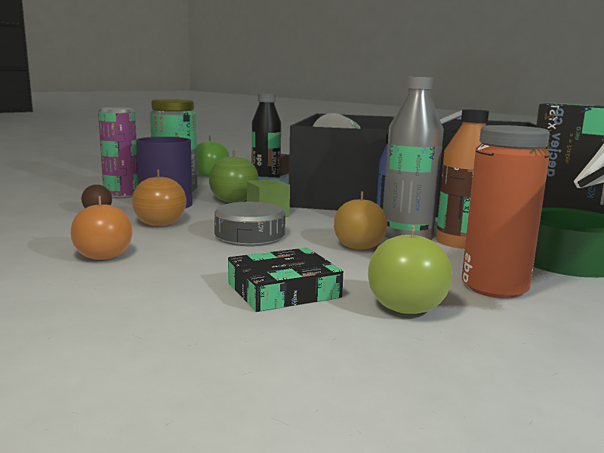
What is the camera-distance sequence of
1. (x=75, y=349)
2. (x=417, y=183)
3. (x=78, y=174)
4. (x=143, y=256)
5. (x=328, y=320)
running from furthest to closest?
(x=78, y=174) → (x=417, y=183) → (x=143, y=256) → (x=328, y=320) → (x=75, y=349)

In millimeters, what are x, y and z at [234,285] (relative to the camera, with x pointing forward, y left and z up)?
(521, 62, -55)

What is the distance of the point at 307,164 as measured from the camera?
82.0 cm

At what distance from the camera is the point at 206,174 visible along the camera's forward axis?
1.036m

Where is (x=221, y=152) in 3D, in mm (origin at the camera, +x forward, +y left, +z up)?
(1028, 146, 134)

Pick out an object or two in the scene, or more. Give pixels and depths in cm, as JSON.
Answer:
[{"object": "can", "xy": [249, 223], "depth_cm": 64.1}, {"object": "jar", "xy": [505, 210], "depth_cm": 49.5}]

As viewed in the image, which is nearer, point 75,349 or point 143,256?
point 75,349

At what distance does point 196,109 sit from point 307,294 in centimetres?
233.2

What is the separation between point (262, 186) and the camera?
0.761 m

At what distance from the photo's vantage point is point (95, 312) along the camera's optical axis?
0.468 meters

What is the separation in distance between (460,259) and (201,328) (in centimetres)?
31.6

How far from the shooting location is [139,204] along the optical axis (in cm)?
69.4

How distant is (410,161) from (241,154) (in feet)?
2.432

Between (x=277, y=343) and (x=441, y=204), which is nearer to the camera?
(x=277, y=343)

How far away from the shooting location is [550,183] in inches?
27.61

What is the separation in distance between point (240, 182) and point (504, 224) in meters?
0.425

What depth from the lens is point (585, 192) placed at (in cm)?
67.5

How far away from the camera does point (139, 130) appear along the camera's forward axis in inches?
69.28
